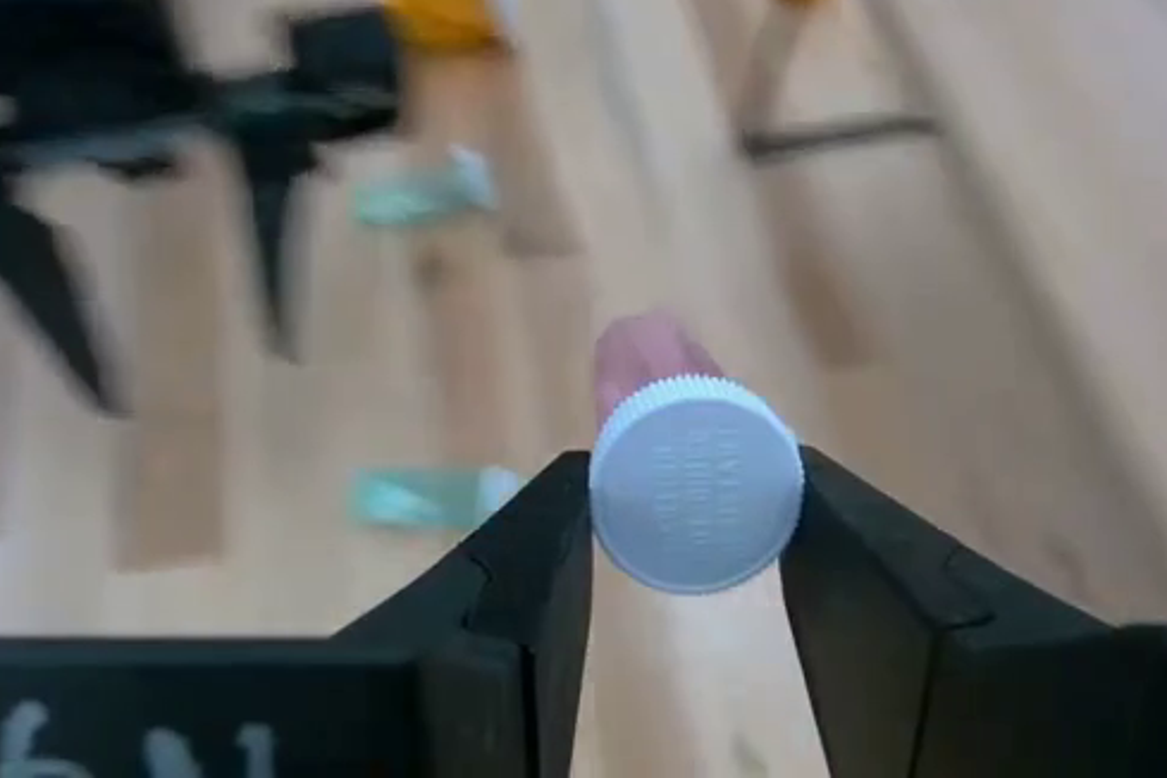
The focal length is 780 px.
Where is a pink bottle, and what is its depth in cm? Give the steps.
Location: (664, 437)
Endpoints: (593, 453), (798, 453)
Size in the image = 798 - 593 = 205 px
True size ≈ 2.5 cm
Depth = focal length · true size / size in the image = 780 · 2.5 / 205 = 9.5 cm
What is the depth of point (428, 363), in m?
0.351
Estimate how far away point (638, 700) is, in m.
0.297
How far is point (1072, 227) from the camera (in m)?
0.219
